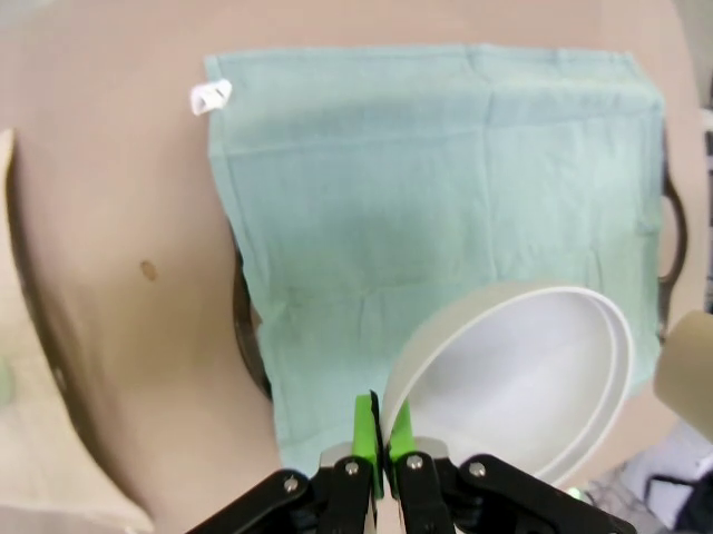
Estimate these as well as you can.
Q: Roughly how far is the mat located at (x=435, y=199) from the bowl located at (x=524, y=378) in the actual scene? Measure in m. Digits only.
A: 0.159
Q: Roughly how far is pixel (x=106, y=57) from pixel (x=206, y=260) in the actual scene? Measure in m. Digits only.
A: 0.179
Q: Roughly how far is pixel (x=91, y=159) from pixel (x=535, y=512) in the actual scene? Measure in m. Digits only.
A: 0.323
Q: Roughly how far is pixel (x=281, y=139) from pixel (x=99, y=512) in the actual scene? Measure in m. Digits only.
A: 0.395
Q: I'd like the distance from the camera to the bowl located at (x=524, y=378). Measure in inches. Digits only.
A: 6.4
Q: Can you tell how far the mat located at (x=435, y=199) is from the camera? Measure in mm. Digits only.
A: 286
